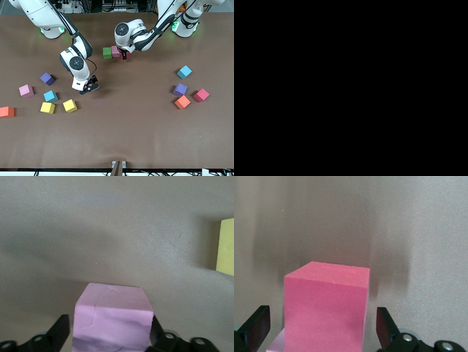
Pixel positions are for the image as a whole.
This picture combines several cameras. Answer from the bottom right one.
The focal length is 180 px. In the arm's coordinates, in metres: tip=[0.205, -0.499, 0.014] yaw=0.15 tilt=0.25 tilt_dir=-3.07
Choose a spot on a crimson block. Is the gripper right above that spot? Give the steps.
Crimson block: at (324, 309)
Where the gripper would land: (323, 316)
Error right in the picture ≈ 0.015 m
Error up in the picture ≈ 0.024 m
Picture right, in the arm's axes = (cos(yaw), sin(yaw)) = (cos(0.15), sin(0.15)) = (0.989, 0.149)
Picture up, in the arm's axes = (-sin(yaw), cos(yaw)) = (-0.149, 0.989)
Move = error right × picture right + error up × picture up = 0.015 × (0.989, 0.149) + 0.024 × (-0.149, 0.989) = (0.011, 0.026) m
Target = tip + move = (0.205, -0.499) + (0.011, 0.026) = (0.216, -0.473) m
Distance to move = √(0.011² + 0.026²) = 0.028 m
Lined up (within 0.02 m)? 0.028 ≥ 0.02, so no
